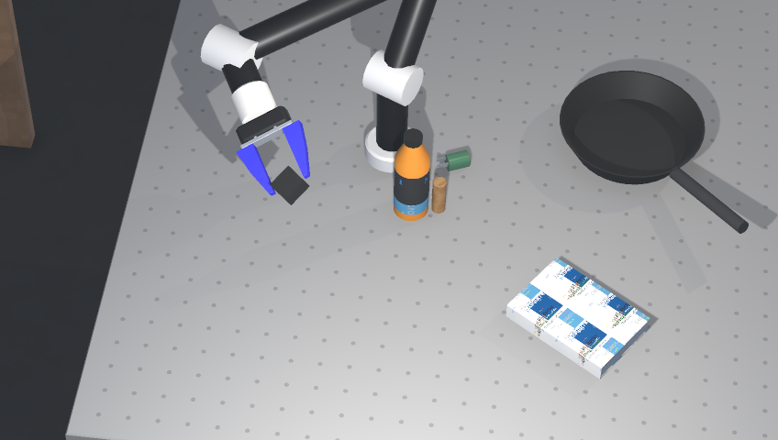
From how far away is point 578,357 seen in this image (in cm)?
314.4

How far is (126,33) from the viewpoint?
15.932 ft

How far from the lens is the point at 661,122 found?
3.476 meters

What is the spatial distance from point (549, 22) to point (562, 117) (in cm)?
26.7

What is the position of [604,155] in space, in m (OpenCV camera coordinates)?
(0.356, -0.107, 3.427)

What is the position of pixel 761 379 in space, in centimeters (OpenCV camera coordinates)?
(56.4, 24.3, 314.4)

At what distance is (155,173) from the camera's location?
339.3 cm

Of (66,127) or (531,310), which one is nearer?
(531,310)

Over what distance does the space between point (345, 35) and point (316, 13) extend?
424 mm

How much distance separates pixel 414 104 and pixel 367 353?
52.5cm

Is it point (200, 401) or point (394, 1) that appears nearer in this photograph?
point (200, 401)

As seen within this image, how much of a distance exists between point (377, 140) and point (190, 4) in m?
0.489

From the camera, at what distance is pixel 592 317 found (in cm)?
317.9

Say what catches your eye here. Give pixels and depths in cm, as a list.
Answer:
- book [578, 317]: 317.9 cm
- cylinder [439, 194]: 330.9 cm

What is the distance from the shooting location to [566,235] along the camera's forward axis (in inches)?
130.76

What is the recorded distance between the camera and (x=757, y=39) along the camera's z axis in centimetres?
360.9

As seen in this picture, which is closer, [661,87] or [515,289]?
[515,289]

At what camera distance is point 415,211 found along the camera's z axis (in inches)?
130.61
